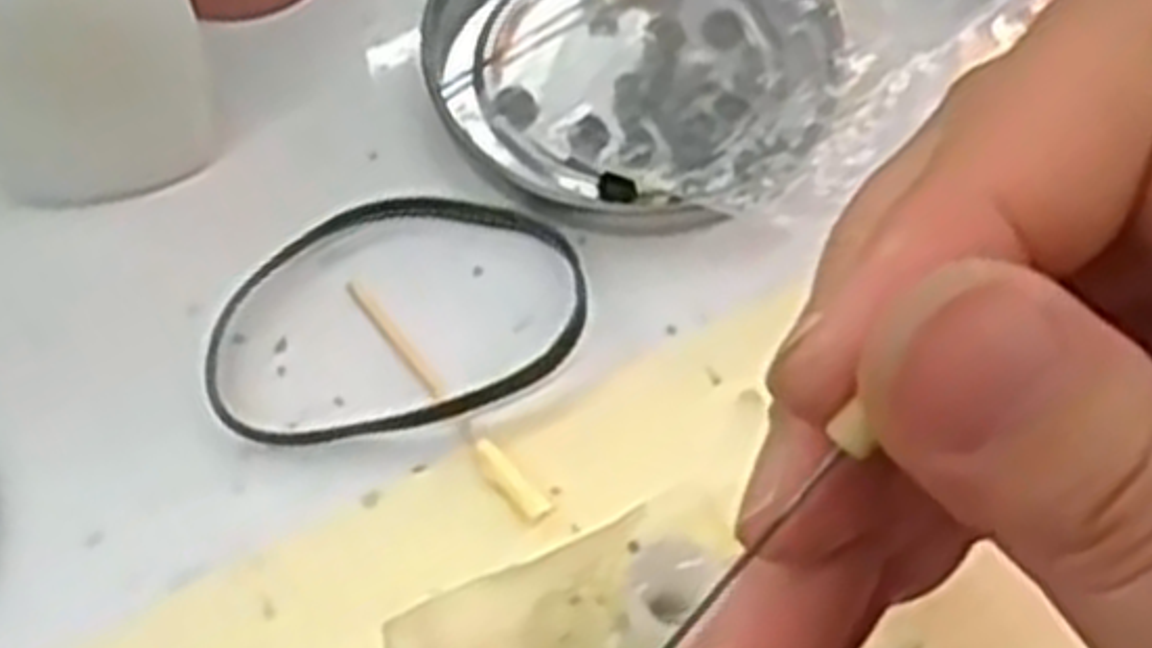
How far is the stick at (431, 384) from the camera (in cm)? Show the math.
Edge pixels: (346, 288), (543, 520)
True span ≈ 5.4 cm
Span in pixels = √((543 - 346)² + (520 - 288)²) = 304 px
Focal length ≈ 1630 px
Distance = focal length × true span / span in pixels = 1630 × 5.4 / 304 = 29.0 cm
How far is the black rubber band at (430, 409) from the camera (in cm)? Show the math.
Edge pixels: (203, 359), (583, 271)
True span ≈ 7.1 cm
Span in pixels = √((583 - 203)² + (359 - 271)²) = 390 px
Distance = focal length × true span / span in pixels = 1630 × 7.1 / 390 = 29.7 cm
